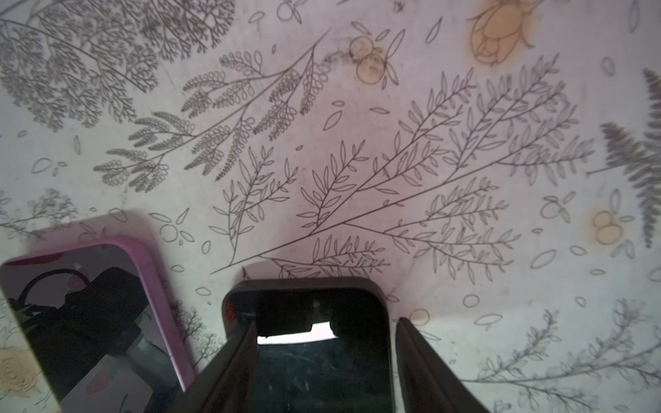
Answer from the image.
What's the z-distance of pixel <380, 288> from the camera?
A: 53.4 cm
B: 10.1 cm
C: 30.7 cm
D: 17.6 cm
B: 10.1 cm
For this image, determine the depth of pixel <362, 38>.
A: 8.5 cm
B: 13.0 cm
A: 8.5 cm
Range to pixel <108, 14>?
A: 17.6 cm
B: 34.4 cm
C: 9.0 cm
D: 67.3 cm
C: 9.0 cm
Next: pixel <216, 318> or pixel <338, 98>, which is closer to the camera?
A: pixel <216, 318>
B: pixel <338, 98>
B: pixel <338, 98>
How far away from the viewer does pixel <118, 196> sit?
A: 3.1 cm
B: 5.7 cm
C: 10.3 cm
C: 10.3 cm
